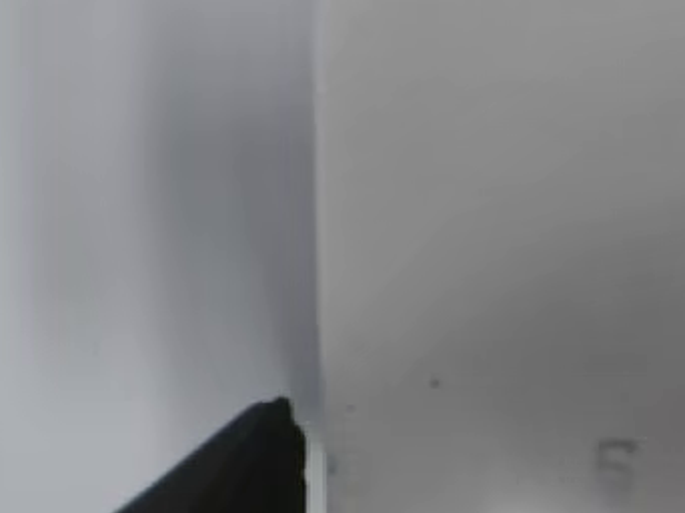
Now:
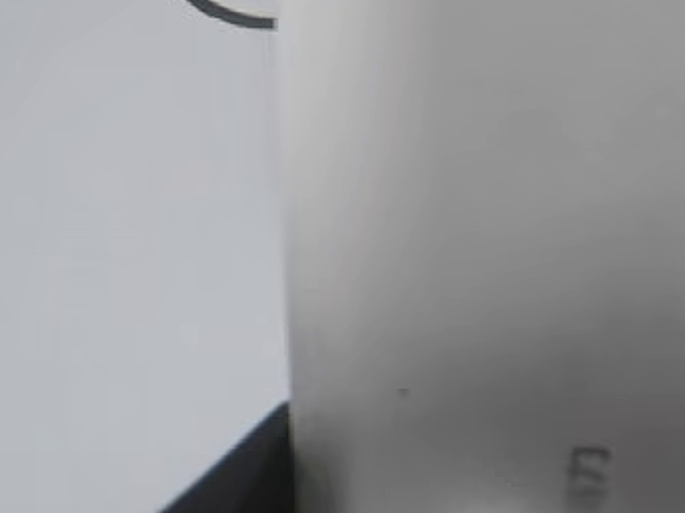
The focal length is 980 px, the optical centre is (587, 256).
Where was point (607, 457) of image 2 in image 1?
moved
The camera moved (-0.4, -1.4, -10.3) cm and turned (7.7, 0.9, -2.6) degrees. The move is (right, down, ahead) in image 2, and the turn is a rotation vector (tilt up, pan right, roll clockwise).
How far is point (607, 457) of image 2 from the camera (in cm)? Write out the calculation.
In image 1: it moved, so can't triangulate
Depth ≈ 9.8 cm
